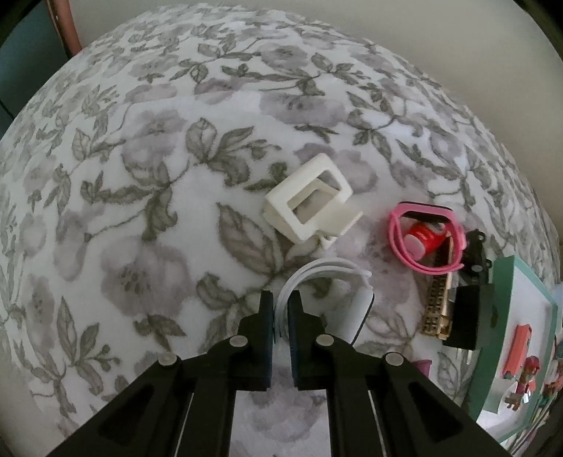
Find which of the white watch strap at (326, 272) and pixel (299, 204) lies farther from the camera. Answer: Pixel (299, 204)
How far does the camera sit from pixel (446, 253) (centimeters)? Answer: 14 centimetres
Figure out whether pixel (359, 276) or pixel (240, 338) is nearer the camera. Answer: Pixel (240, 338)
Distance from camera: which is greater, pixel (142, 173) or pixel (123, 289)? Answer: Pixel (142, 173)
